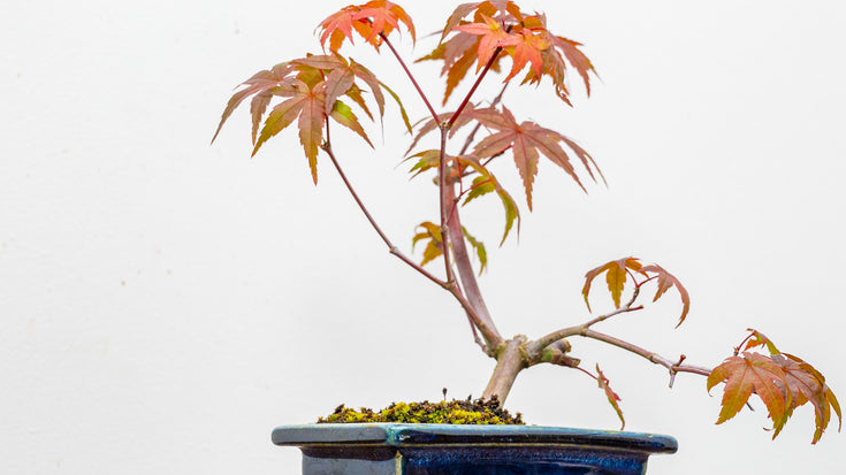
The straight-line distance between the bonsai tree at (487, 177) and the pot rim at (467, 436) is 150 millimetres.
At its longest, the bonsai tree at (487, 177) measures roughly 242 millimetres.
